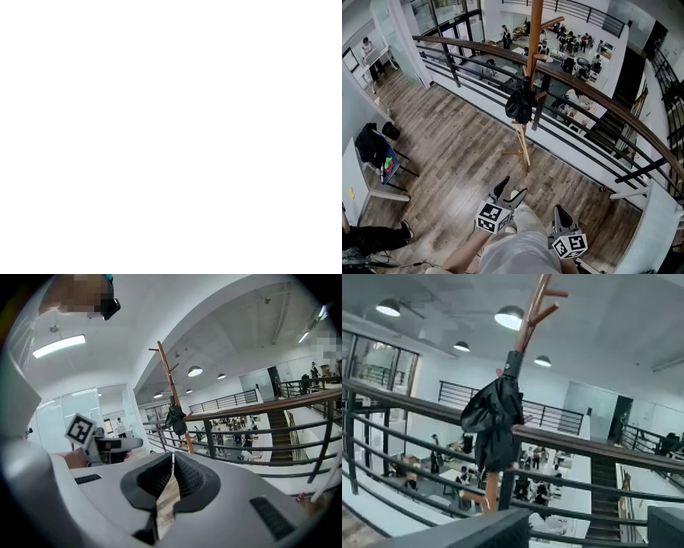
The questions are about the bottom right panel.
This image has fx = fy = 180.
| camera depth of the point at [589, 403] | 5.52 m |
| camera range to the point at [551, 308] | 0.41 m |
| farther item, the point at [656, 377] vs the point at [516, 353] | the point at [656, 377] |
